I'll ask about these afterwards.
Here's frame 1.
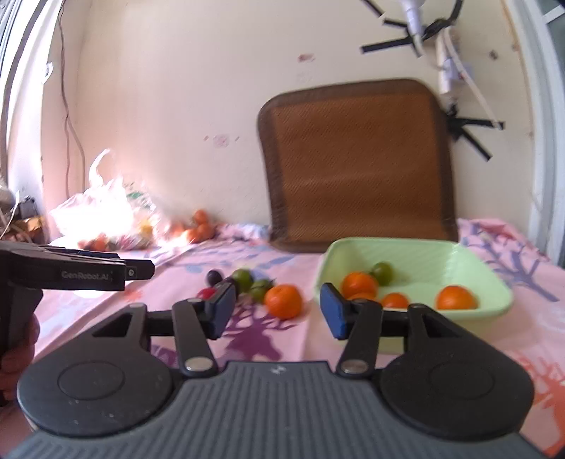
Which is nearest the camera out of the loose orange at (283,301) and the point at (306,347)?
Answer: The point at (306,347)
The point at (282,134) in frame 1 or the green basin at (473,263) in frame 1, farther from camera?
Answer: The point at (282,134) in frame 1
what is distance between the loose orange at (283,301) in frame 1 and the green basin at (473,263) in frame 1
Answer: Approx. 0.201m
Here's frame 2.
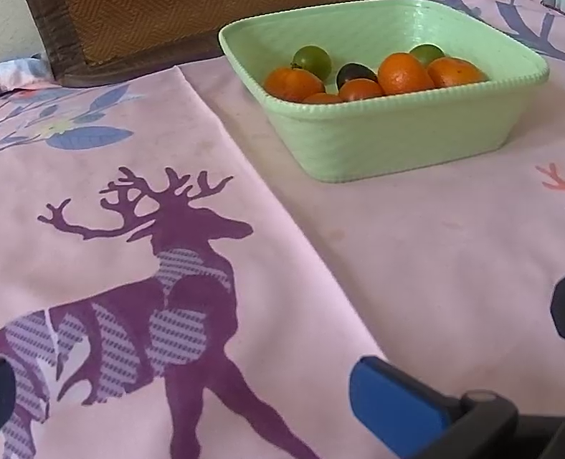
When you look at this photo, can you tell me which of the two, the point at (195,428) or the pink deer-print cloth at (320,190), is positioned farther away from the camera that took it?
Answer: The pink deer-print cloth at (320,190)
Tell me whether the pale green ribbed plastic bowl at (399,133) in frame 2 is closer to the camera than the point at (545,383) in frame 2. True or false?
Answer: False
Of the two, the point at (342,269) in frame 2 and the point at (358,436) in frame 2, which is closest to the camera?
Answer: The point at (358,436) in frame 2
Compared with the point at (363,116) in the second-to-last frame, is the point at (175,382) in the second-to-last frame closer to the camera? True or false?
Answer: True
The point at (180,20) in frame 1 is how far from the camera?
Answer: Approx. 0.484m
